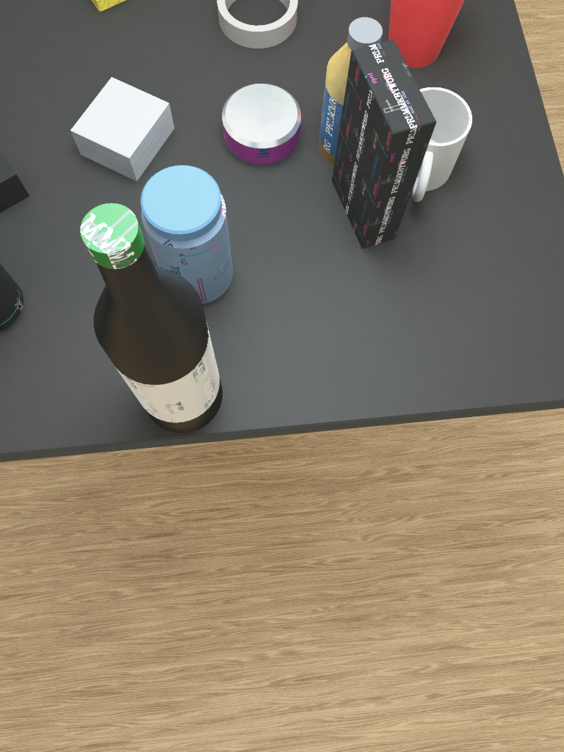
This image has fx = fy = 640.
**Estimate the true distance between the jar at pixel (189, 228) and the surface at (117, 114). Measure in centimetres. Tell me briefly.**
Around 23.8 cm, point to point.

**What's the depth to the bottle at pixel (151, 324) (centimetres)? Answer in a sentence.**
That's 40.4 cm.

**Find the real distance, not the image one, between the box at pixel (123, 128) and the bottle at pixel (151, 324). Measure in centimetres. Tell me briefly.**
35.7 cm

**Depth estimate for the box at pixel (123, 128), please. Measure in centimetres. Answer in a sentence.**
It's about 66.8 cm away.

**From the viewpoint of this shot, is the surface at (196, 358) under 30 cm away? (yes/no)**
No.

